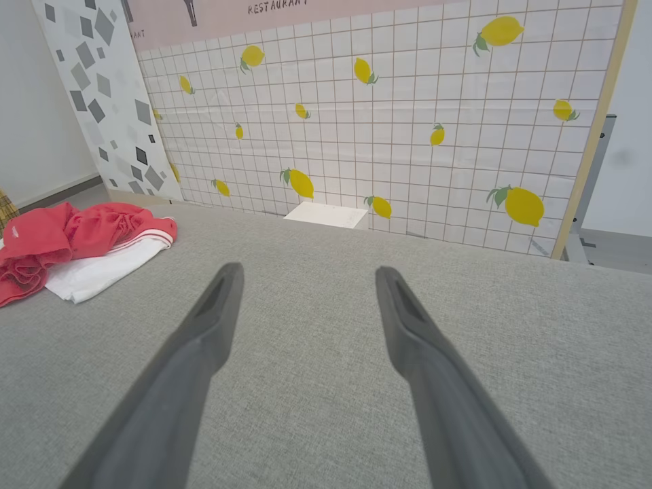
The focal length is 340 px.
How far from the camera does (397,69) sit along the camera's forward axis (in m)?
0.758

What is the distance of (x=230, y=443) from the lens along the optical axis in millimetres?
207

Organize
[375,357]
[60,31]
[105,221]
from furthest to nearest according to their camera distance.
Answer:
[60,31]
[105,221]
[375,357]

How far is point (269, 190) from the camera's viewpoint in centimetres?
109.7

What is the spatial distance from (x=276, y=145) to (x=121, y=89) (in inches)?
25.91

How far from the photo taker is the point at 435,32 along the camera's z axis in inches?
27.39

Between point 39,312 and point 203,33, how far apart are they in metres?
0.879

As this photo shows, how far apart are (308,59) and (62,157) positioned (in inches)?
63.02

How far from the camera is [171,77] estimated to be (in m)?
1.028

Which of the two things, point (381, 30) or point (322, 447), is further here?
point (381, 30)

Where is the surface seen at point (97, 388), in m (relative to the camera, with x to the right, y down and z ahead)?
(-0.178, 0.113, 0.247)

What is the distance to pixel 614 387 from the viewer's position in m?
0.226

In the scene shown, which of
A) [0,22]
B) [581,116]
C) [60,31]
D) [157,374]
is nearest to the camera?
[157,374]

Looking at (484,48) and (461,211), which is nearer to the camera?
(484,48)

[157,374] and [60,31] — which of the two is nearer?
[157,374]

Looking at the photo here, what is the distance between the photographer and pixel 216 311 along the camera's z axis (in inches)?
3.54

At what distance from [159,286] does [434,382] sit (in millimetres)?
344

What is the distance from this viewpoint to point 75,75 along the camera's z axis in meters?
1.205

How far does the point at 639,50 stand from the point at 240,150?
3.256 feet

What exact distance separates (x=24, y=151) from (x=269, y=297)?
6.318ft

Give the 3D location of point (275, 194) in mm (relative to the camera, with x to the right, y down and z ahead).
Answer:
(-164, -165, 1095)

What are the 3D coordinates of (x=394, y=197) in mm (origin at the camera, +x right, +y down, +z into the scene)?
(184, -126, 920)

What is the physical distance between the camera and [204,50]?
0.932 m
